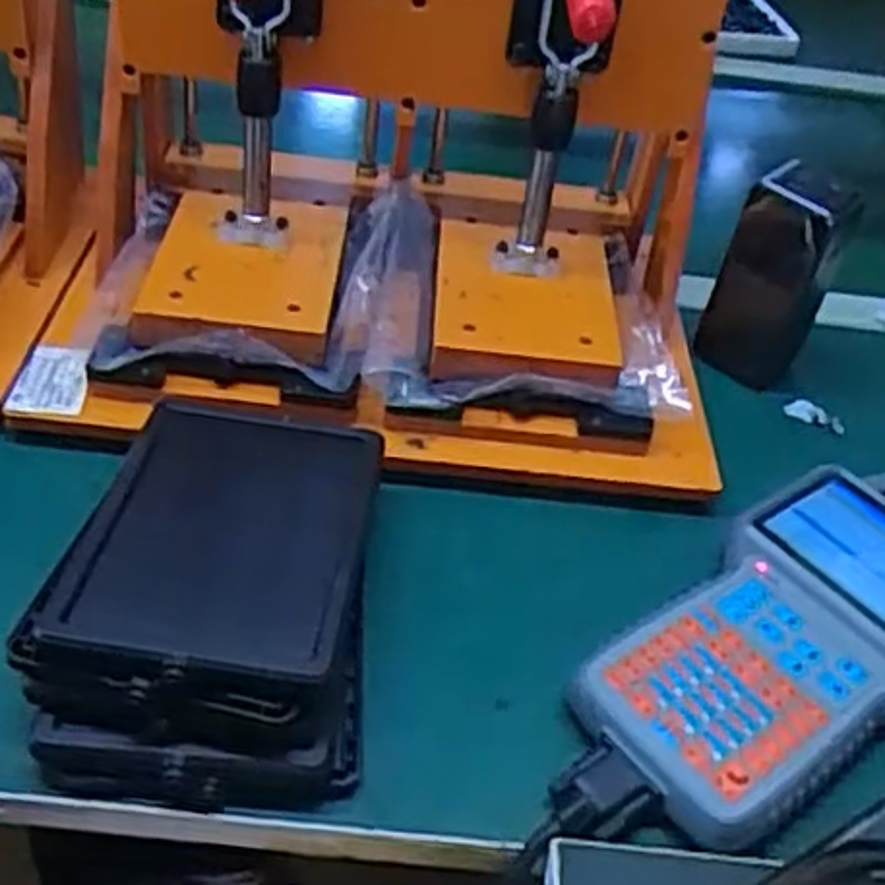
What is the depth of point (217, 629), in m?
0.468
